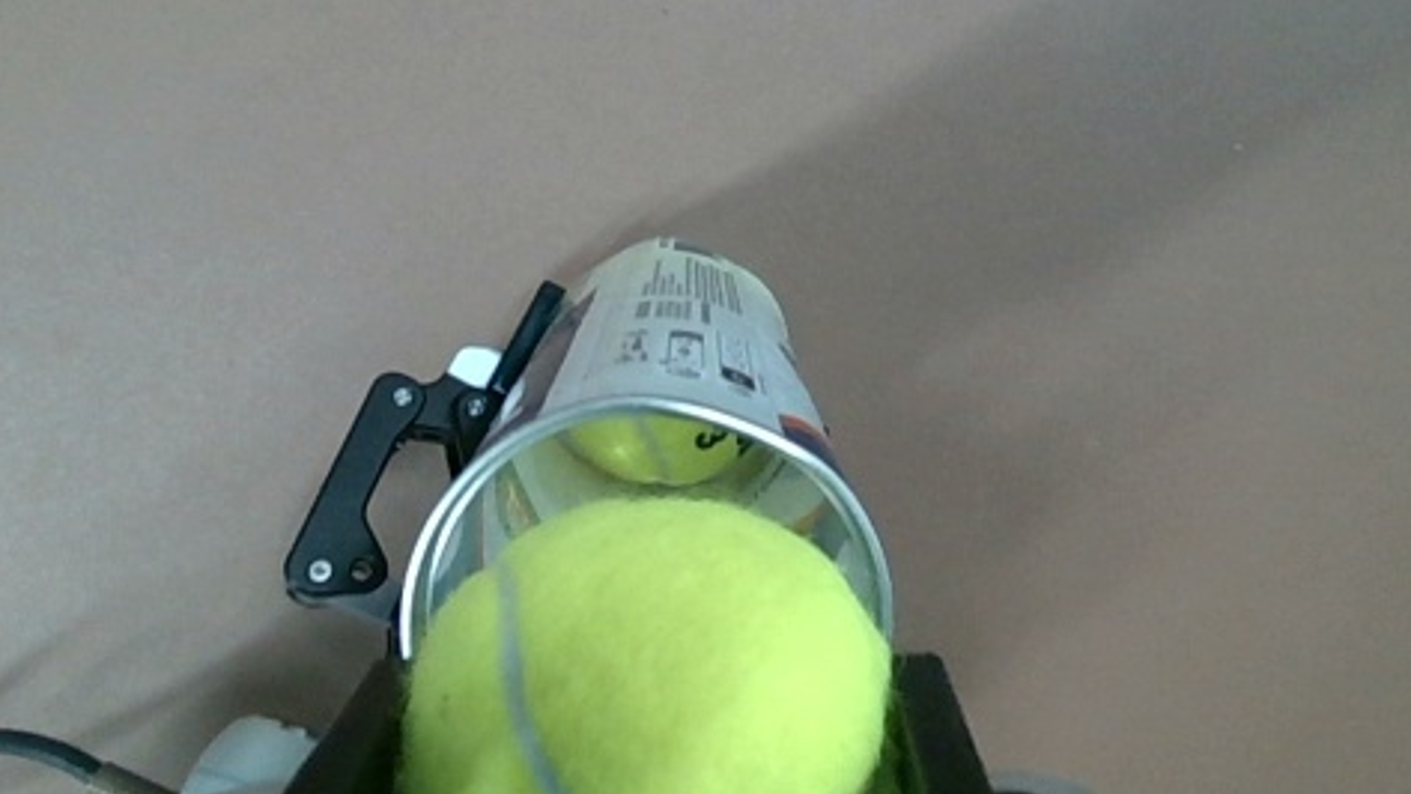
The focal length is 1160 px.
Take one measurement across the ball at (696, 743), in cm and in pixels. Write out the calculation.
Actual size ~ 5.7 cm
Edges: (404, 743), (890, 743)
Size in the image = 890 - 404 = 486 px
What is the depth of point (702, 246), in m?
0.375
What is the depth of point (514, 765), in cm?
12.1
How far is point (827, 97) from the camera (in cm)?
36.9
